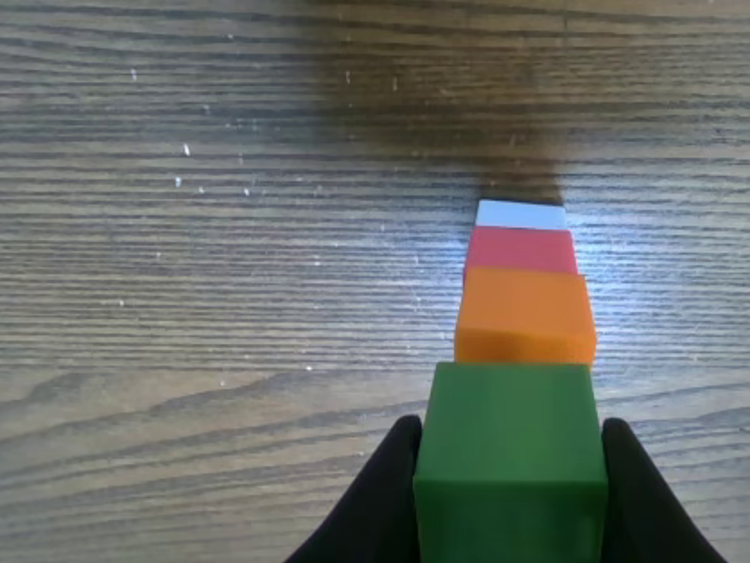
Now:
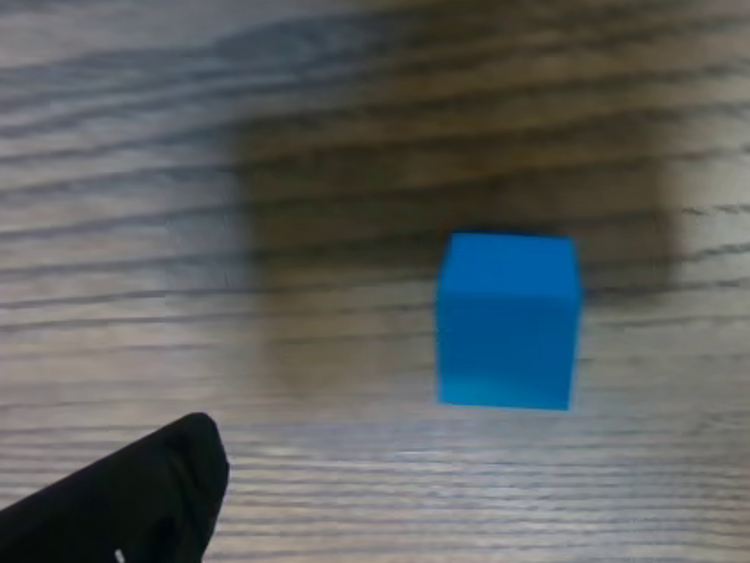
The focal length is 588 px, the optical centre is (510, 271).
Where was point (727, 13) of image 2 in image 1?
out of view
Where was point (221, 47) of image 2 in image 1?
[682, 419]
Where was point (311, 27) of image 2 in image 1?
[735, 411]
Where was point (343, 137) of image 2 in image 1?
[738, 456]
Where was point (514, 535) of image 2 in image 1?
out of view
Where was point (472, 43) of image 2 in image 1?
out of view
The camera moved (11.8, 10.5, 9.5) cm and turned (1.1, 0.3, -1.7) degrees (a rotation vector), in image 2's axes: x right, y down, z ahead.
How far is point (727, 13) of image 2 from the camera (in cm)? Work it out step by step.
In image 1: out of view, so can't triangulate
Estimated depth ~ 11.1 cm
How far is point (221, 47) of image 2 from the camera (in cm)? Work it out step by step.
In image 1: (682, 419)
Lens distortion: small
With the camera's turn undone = (682, 419) rotated by (-1.1, -0.3, 1.7) degrees = (675, 436)
Disparity in x = 675 - 221 = 454 px
Pixels from centre = 675 - 510 = 165 px
Depth = (focal length * move right - pixels from centre * move ahead) / disparity = (588 * 11.8 - 165 * 9.5) / 454 = (6938.4 - 1567.5) / 454 = 5370.9 / 454 = 11.8 cm
